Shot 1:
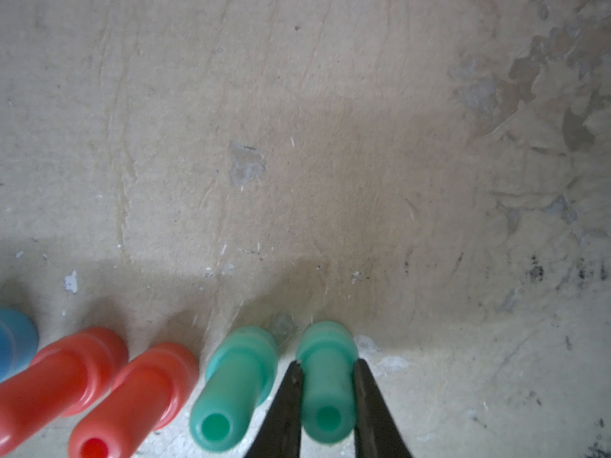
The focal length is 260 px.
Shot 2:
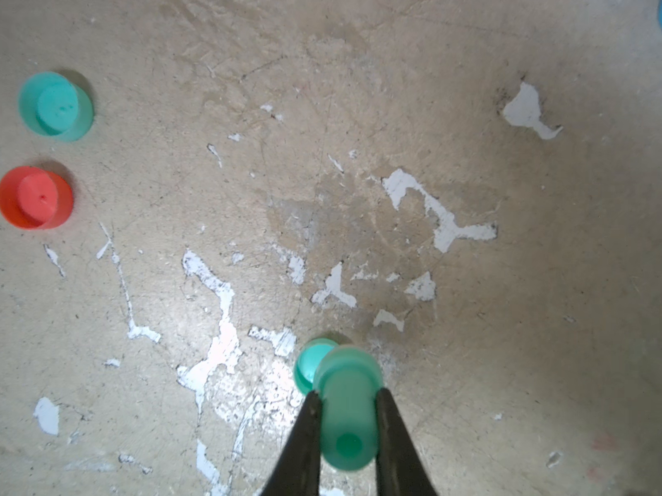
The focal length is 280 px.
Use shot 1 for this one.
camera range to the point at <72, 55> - 11 centimetres
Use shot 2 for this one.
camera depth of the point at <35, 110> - 13 centimetres
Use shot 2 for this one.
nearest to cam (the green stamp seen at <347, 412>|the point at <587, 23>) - The green stamp seen at <347, 412>
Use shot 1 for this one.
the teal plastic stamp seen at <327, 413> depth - 8 centimetres
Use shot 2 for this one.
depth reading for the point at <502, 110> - 13 centimetres
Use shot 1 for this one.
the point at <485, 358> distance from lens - 11 centimetres
